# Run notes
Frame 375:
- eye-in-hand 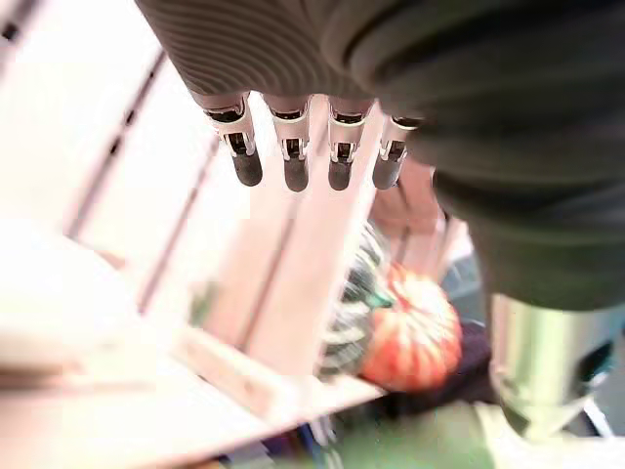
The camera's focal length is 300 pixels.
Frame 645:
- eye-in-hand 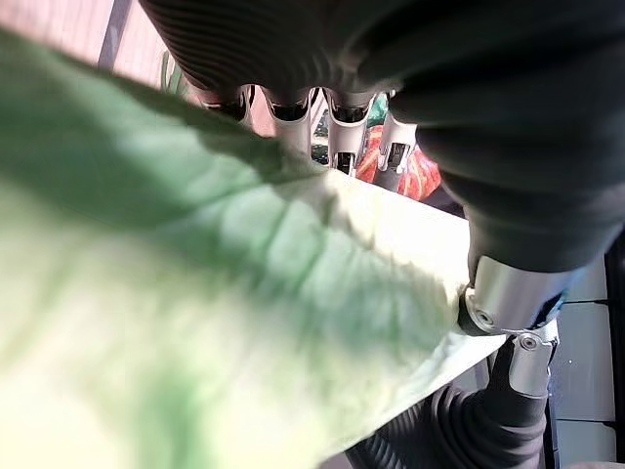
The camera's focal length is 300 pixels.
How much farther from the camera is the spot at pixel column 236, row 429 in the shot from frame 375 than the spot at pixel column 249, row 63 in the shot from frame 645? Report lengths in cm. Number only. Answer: 13.5
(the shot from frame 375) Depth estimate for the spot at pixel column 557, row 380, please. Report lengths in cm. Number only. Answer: 17.3
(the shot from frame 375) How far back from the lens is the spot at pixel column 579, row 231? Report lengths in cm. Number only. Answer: 7.1
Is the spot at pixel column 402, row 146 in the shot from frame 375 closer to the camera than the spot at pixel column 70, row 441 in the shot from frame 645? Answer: no
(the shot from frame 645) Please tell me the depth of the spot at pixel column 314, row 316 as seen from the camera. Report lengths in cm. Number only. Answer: 8.3
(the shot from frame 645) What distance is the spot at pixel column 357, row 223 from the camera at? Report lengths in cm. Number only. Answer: 10.5
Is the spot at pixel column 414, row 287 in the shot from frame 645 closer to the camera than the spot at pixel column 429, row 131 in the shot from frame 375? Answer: no
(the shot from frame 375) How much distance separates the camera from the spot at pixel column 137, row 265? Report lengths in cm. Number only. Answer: 25.1
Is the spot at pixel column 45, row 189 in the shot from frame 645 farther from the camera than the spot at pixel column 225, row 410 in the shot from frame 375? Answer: no
